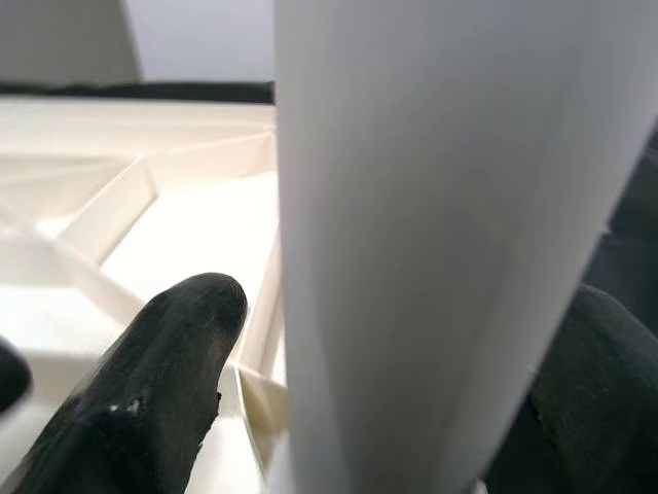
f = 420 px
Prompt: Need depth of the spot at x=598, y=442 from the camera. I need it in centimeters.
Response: 6.4 centimeters

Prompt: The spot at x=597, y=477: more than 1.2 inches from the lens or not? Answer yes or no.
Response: yes

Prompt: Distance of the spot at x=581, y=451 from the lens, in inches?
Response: 2.6 inches

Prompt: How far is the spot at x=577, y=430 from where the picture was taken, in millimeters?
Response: 68 millimeters

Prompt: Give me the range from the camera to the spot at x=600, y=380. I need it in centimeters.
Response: 6.8 centimeters

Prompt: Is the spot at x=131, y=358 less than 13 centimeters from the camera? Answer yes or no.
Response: yes

